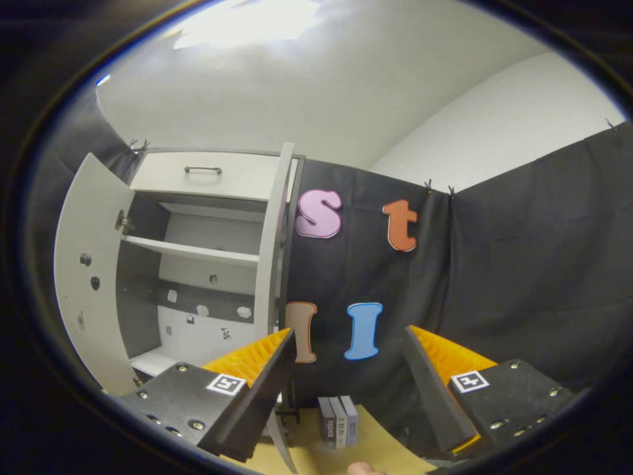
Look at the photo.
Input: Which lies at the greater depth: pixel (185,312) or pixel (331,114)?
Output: Pixel (331,114).
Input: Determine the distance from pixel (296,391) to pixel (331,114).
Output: 2250 mm.
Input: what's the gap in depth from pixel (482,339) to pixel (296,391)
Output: 133 mm.
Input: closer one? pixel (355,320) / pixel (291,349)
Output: Pixel (291,349).
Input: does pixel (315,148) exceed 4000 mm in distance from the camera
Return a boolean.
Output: False
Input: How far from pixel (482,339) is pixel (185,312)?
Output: 1178 mm.
